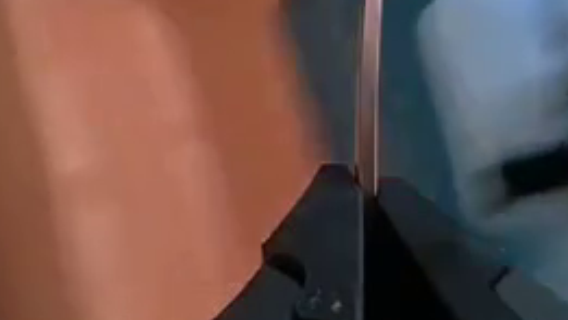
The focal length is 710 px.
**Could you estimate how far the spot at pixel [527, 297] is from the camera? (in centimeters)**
6.9

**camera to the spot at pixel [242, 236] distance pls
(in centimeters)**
41.6

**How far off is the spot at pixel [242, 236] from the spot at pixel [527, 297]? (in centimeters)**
35.1

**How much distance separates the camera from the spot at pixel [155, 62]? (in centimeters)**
39.6

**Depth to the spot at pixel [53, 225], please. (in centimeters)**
22.6

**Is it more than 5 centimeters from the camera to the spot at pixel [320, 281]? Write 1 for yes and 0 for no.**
1

